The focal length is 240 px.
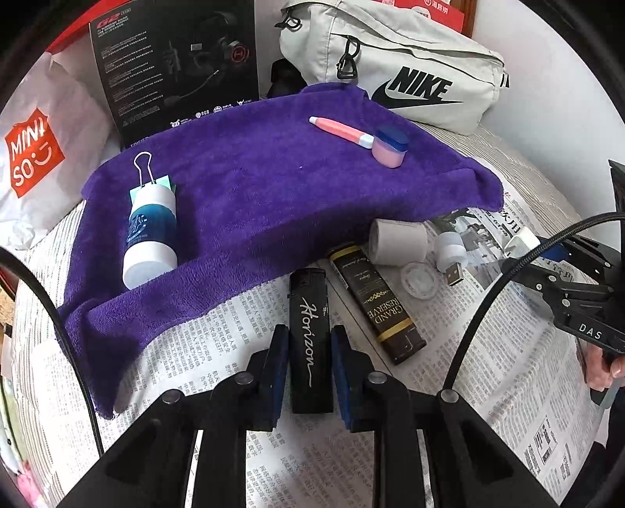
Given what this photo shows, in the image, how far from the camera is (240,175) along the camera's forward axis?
0.636ft

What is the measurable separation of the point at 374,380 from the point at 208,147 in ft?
0.86

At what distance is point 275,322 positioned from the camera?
132 millimetres

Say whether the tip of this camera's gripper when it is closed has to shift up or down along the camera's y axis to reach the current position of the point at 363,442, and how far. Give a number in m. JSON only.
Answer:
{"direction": "down", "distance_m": 0.051}

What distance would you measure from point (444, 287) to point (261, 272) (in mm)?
119

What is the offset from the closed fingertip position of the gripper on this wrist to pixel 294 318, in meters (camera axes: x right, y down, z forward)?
(-0.007, -0.011, -0.009)

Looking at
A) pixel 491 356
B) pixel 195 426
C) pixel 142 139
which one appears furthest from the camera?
pixel 142 139

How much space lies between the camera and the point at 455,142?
270 millimetres

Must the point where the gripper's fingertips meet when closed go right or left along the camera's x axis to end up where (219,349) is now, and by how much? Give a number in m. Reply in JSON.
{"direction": "left", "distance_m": 0.049}

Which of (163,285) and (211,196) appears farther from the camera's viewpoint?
(211,196)

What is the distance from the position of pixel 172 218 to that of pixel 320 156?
0.476ft

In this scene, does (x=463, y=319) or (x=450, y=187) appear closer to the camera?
(x=463, y=319)

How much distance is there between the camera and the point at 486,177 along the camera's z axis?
162mm

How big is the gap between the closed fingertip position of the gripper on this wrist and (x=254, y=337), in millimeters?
30

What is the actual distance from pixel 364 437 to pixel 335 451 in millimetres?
16

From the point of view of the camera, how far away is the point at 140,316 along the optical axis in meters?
0.10

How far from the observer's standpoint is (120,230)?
0.526 ft

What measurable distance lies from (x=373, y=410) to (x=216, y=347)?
0.09 meters

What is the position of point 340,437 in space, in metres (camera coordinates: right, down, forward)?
(0.016, 0.083, 0.098)

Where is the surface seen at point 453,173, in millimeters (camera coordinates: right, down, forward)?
(114, -77, 152)

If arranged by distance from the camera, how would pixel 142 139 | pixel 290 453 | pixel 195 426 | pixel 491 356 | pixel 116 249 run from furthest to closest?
1. pixel 142 139
2. pixel 116 249
3. pixel 491 356
4. pixel 290 453
5. pixel 195 426

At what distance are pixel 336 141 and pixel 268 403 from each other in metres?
0.24

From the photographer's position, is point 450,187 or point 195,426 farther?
point 450,187

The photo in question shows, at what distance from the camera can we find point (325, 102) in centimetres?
24.9

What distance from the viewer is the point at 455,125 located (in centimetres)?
27.7

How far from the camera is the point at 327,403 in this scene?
0.10m

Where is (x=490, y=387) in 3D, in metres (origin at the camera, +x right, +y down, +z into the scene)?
(0.112, 0.072, 0.104)
